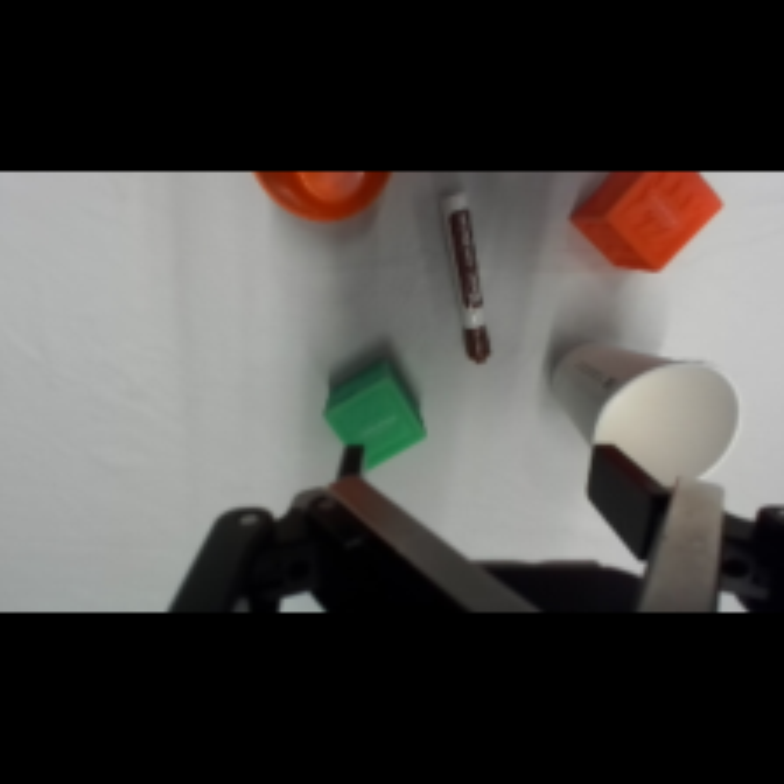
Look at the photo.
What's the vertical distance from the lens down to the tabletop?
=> The camera is at 13.1 inches.
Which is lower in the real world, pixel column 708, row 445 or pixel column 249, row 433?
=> It's pixel column 249, row 433.
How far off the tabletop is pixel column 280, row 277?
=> It's 0.0 inches up.
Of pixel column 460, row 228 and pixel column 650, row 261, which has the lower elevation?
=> It's pixel column 460, row 228.
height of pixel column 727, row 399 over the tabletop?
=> It's 3.9 inches up.
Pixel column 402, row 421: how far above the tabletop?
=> Its height is 1.8 inches.
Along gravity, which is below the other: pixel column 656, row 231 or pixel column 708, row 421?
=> Pixel column 656, row 231 is lower.
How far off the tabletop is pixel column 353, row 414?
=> It's 1.9 inches up.
